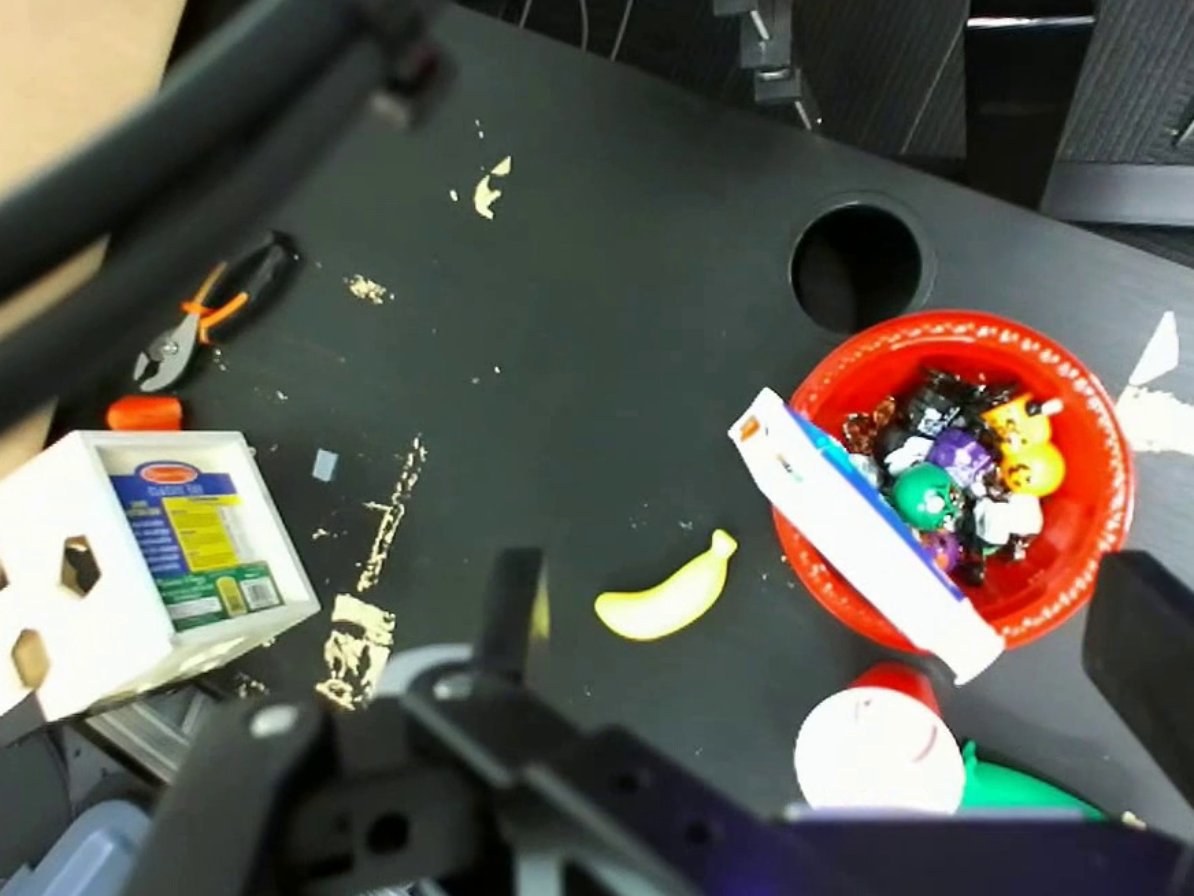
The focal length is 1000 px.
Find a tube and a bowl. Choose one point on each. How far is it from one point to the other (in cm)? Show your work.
Tube: at (864, 533), depth ≈ 49.9 cm
Bowl: at (1074, 528), depth ≈ 50.5 cm
Difference in the image plane ≈ 10.7 cm
Depth difference = 50.5 − 49.9 = 0.6 cm
Distance = √(difference in the image plane² + depth difference²) = √(10.7² + 0.6²) = 10.7 cm
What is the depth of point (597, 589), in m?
0.63
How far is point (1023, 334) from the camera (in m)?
0.50
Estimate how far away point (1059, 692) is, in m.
0.55
